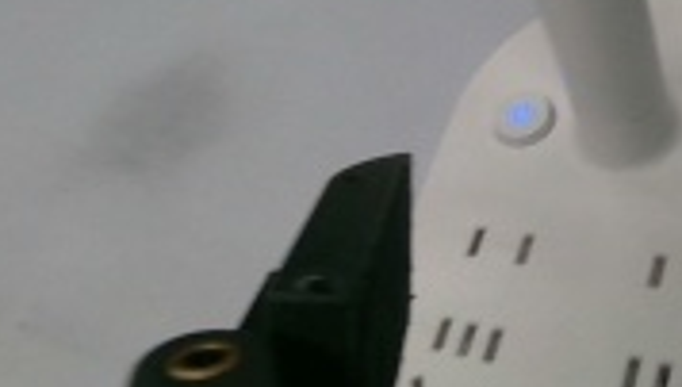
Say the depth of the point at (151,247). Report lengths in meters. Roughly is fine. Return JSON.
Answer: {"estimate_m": 0.29}
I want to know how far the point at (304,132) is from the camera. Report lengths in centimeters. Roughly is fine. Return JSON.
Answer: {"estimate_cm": 28}
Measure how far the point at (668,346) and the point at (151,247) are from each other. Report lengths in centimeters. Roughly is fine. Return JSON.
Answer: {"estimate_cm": 18}
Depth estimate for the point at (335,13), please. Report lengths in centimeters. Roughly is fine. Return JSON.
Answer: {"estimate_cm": 31}
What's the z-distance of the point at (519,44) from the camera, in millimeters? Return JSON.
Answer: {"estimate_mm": 225}
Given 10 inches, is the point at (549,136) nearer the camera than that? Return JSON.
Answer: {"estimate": true}
